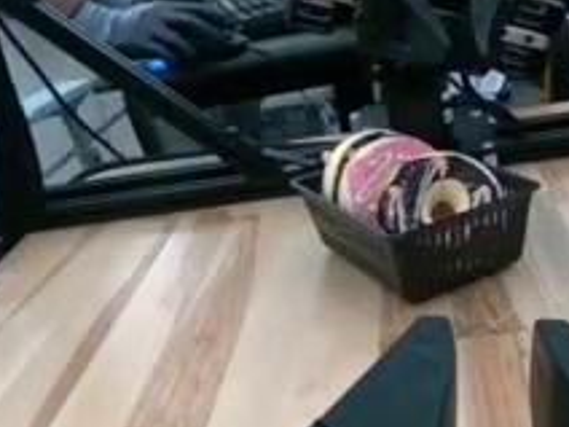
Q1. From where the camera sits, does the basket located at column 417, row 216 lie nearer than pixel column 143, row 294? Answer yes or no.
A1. yes

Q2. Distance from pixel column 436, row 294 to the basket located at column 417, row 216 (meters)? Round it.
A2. Straight line: 0.05 meters.

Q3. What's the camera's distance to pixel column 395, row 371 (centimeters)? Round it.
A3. I'd say 9 centimeters.

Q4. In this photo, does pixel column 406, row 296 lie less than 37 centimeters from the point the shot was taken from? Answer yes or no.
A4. no

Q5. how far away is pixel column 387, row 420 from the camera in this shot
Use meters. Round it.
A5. It's about 0.08 meters away.

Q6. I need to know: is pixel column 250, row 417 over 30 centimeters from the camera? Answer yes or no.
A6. yes

